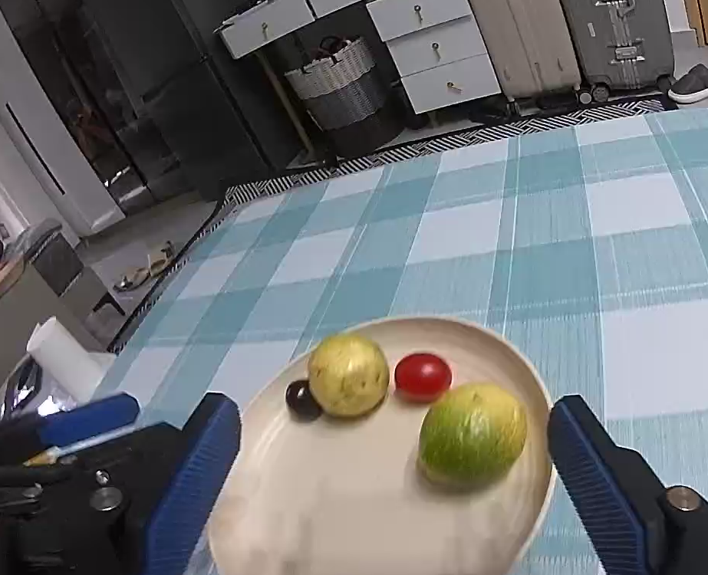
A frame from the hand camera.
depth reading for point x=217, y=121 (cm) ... 199.6
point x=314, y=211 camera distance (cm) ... 54.5
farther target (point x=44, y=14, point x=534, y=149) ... point x=44, y=14
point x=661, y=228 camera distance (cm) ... 27.9
